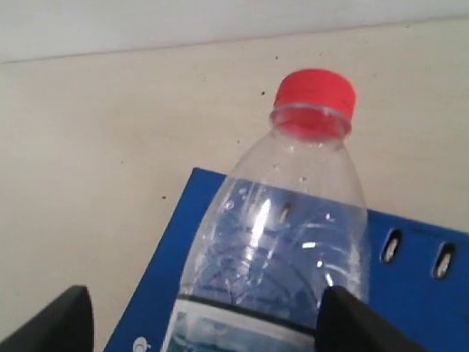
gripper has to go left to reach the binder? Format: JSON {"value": false}
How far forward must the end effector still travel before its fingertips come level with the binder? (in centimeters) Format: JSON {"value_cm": 3.5}
